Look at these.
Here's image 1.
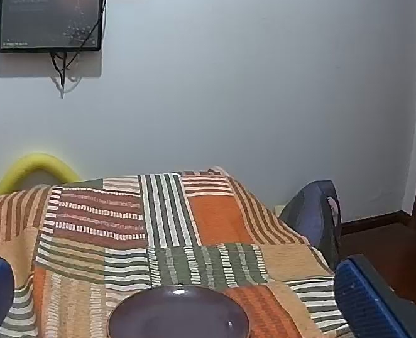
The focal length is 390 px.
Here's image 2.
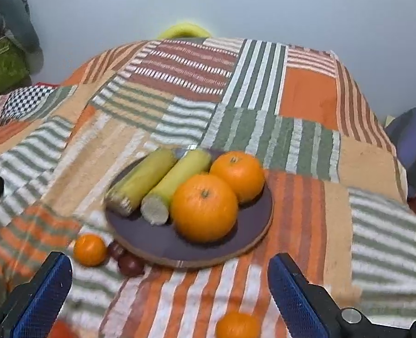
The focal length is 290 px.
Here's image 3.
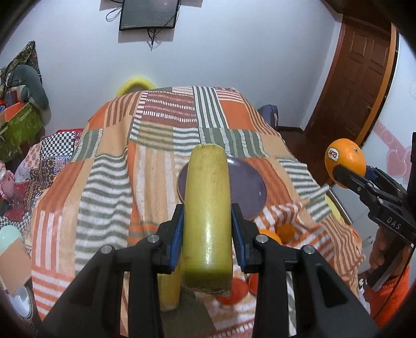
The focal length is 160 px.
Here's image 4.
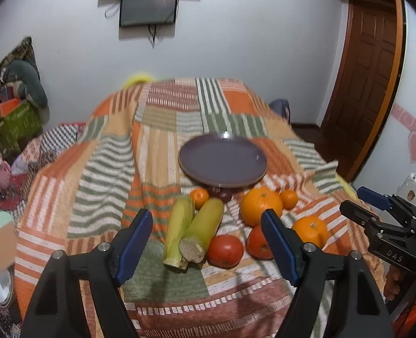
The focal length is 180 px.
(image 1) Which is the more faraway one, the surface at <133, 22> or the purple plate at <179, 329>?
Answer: surface at <133, 22>
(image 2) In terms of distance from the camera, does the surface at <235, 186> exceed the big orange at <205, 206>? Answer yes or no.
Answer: yes
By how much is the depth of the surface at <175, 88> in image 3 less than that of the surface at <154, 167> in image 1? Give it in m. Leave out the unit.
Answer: 1.05
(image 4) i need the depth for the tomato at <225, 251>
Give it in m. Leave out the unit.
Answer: 0.19
